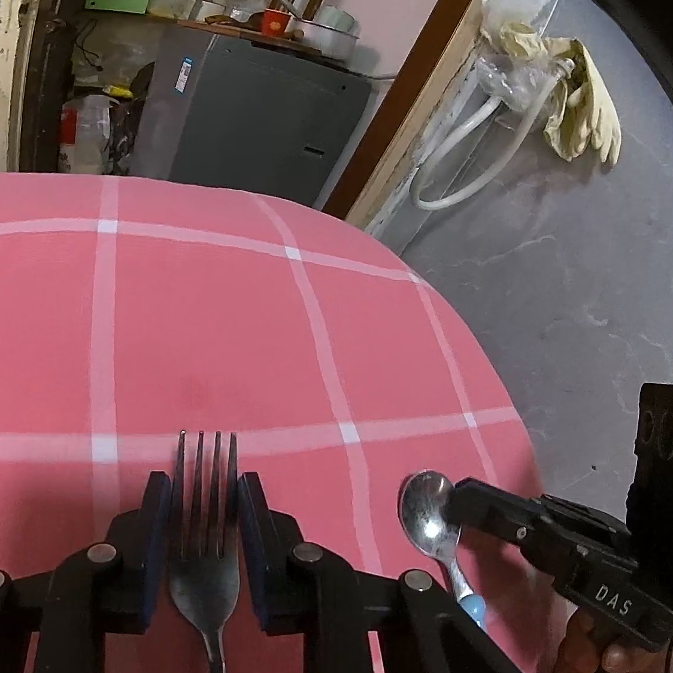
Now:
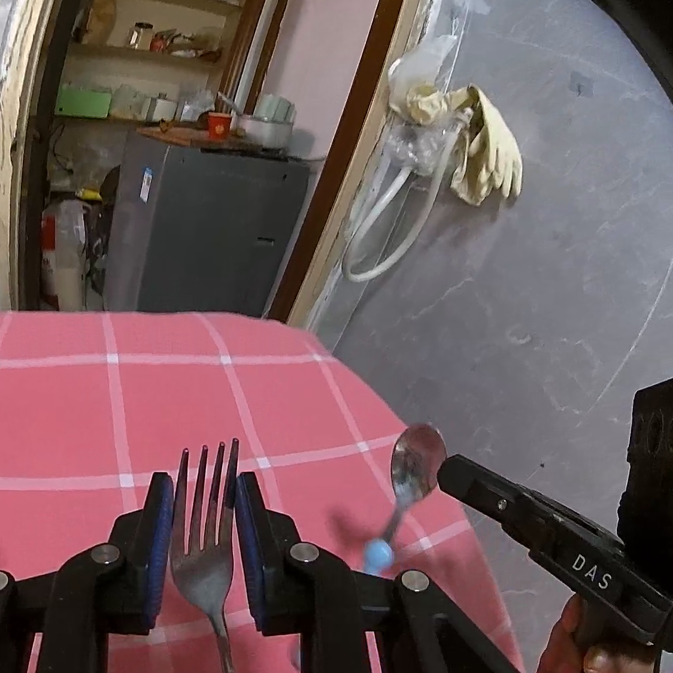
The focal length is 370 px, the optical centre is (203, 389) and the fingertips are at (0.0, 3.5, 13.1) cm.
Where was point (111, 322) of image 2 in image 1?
[118, 186]
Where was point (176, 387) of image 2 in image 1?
[212, 282]
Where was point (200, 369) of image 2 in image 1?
[252, 259]
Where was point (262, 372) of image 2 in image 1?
[343, 280]
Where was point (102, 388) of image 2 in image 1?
[83, 264]
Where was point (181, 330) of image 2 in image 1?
[225, 206]
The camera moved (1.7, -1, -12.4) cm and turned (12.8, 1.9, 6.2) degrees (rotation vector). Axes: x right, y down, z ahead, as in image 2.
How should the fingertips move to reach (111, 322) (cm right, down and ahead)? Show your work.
In image 1: (118, 186)
Lens distortion: too large to triangulate
Depth ≈ 34.1 cm
Right of the camera ≈ -8.7 cm
Down from the camera ≈ -6.4 cm
From the fingertips = (right, down, depth) - fingertips = (-8.7, -6.4, 34.1) - (0.0, 3.5, 13.1) = (-8.7, -9.9, 21.0) cm
Would the fingertips close on that exact spot? no
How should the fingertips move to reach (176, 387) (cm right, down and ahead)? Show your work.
In image 1: (212, 282)
Lens distortion: too large to triangulate
Depth ≈ 29.7 cm
Right of the camera = (x - centre x) * depth / focal length = (176 - 203) * 29.7 / 370 = -2.2 cm
Down from the camera = (y - centre y) * depth / focal length = (387 - 389) * 29.7 / 370 = -0.2 cm
From the fingertips = (right, down, depth) - fingertips = (-2.2, -0.2, 29.7) - (0.0, 3.5, 13.1) = (-2.2, -3.7, 16.6) cm
Would the fingertips close on that exact spot? no
